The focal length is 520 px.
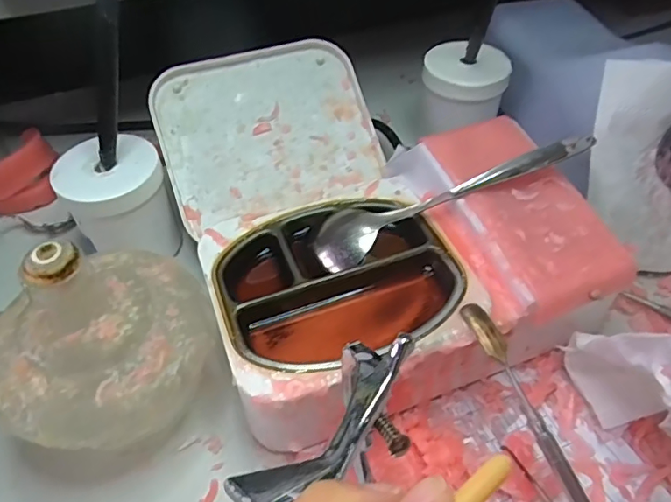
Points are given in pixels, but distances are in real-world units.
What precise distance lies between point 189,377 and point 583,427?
0.18 metres

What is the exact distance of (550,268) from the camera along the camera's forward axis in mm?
233

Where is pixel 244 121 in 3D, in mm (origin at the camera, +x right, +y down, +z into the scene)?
(-53, -76, 306)

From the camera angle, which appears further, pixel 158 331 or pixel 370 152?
pixel 370 152

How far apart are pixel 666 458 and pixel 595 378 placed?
43 mm

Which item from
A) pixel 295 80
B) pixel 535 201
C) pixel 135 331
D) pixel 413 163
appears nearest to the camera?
pixel 135 331

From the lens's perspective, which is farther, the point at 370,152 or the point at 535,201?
the point at 370,152

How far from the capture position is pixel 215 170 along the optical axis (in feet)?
0.98

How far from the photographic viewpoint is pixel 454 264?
246mm

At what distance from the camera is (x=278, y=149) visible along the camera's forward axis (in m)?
0.31

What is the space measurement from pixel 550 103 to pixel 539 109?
10 millimetres

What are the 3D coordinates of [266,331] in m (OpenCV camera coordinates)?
(-0.032, 0.037, 0.244)

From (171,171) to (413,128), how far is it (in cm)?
18.0

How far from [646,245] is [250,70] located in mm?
248

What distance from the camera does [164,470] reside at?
9.43 inches

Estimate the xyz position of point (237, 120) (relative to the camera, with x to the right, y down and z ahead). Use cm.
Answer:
(-5.7, -7.7, 30.6)

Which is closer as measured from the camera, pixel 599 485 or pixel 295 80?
pixel 599 485

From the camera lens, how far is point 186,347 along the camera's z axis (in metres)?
0.22

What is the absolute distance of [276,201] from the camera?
30.2 centimetres

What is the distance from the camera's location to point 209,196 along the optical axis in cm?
29.6

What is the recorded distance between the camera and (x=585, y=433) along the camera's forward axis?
0.804ft

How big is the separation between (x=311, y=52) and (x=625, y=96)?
175 millimetres

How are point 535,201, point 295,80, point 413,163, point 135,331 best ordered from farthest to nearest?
point 295,80 → point 413,163 → point 535,201 → point 135,331
